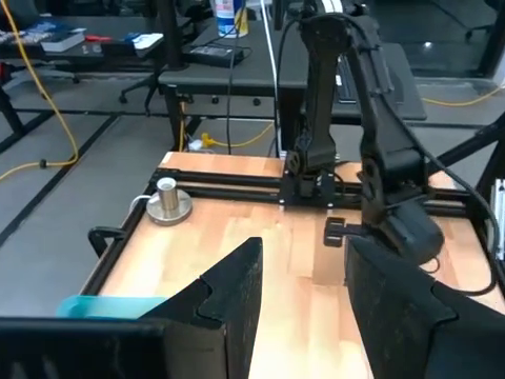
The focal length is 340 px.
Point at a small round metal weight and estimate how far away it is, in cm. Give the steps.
Position in the image: (169, 203)
Edges: (156, 193), (182, 220)
Span in the image = √((182 − 156)² + (220 − 193)²) = 37 px
Actual span ≈ 8.2 cm
Distance = focal length × actual span / span in the image = 340 × 8.2 / 37 = 75.4 cm
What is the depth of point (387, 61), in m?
1.251
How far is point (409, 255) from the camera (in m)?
0.443
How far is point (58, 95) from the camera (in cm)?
344.0
